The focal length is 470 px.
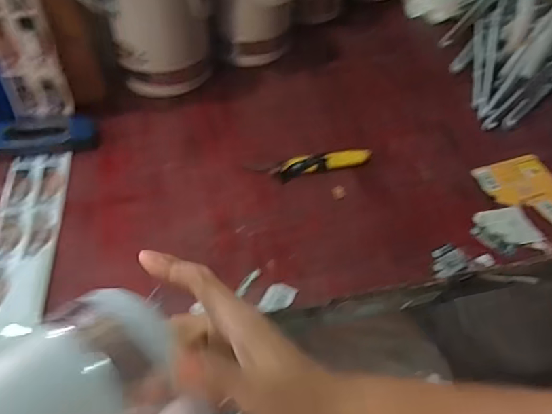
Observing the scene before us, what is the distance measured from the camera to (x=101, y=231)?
1.751 ft

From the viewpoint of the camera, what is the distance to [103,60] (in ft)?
2.104

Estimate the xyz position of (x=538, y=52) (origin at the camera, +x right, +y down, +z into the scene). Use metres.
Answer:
(0.380, -0.224, 0.660)

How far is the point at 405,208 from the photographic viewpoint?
56.2 centimetres

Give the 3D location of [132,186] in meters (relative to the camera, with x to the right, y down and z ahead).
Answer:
(-0.174, -0.024, 0.578)

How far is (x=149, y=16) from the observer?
608 millimetres

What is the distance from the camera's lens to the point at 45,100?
0.636 metres

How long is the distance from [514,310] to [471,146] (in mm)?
451

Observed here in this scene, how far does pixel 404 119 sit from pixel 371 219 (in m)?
0.190

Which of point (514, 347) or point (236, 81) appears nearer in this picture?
point (236, 81)

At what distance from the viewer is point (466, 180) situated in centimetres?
59.6

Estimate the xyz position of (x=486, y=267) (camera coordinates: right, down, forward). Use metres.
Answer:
(0.236, 0.068, 0.513)

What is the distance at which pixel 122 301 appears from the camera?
12.01 inches

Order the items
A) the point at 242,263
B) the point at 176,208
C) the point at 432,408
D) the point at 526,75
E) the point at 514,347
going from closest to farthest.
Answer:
the point at 432,408, the point at 242,263, the point at 176,208, the point at 526,75, the point at 514,347

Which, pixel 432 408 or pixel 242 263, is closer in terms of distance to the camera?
pixel 432 408

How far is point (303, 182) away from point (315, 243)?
0.091m

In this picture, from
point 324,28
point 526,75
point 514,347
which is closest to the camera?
point 526,75

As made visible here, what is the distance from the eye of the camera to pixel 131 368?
29.1 centimetres

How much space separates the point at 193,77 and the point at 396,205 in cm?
34.6

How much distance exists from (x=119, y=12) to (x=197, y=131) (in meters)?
0.173

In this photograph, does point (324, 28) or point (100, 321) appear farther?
point (324, 28)

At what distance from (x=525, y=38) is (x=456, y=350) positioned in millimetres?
625

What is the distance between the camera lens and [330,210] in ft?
1.850
